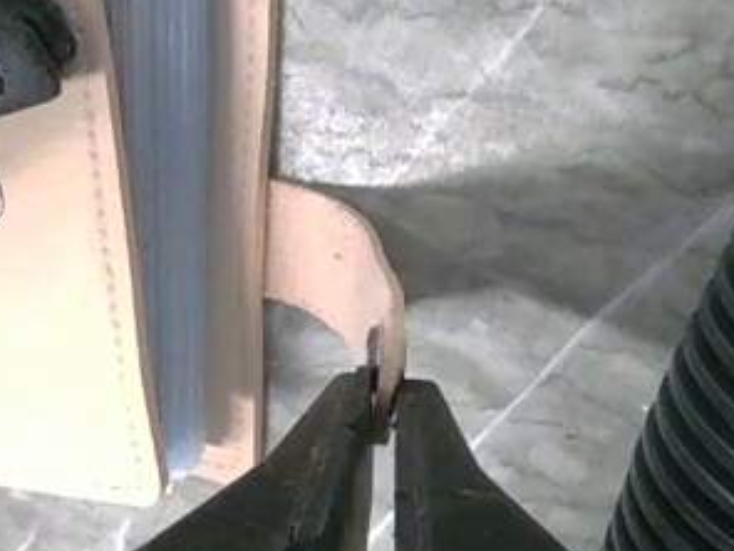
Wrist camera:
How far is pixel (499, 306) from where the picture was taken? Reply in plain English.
I'd estimate 17.5 centimetres.
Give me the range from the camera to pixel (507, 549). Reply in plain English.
Somewhere near 8.4 centimetres.
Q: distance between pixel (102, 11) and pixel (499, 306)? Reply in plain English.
Straight line: 7.6 centimetres.
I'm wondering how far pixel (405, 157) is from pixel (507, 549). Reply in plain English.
Looks like 9.6 centimetres.
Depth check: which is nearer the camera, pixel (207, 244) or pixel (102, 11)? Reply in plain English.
That would be pixel (102, 11).
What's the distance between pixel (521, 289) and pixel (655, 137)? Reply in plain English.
~3.3 centimetres
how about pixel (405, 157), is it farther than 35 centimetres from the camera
Nope.
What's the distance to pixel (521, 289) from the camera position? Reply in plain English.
Looks like 17.2 centimetres.
